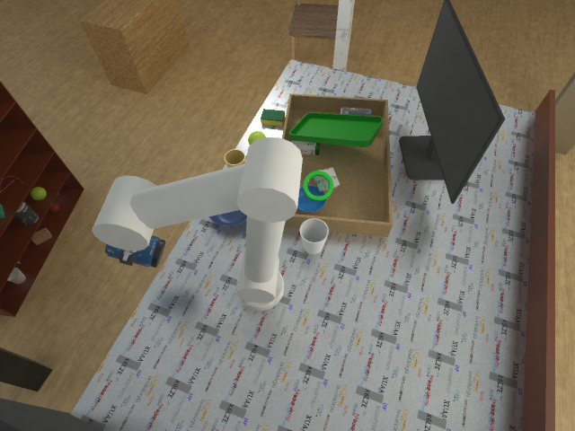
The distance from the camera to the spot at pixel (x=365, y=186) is 1.37 m.
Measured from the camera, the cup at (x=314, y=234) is 1.24 m away.
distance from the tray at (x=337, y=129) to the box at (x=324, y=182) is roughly 0.23 m
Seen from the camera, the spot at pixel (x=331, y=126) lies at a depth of 1.43 m.
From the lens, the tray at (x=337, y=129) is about 1.40 m away.
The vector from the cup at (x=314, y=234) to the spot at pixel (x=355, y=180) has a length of 0.29 m.
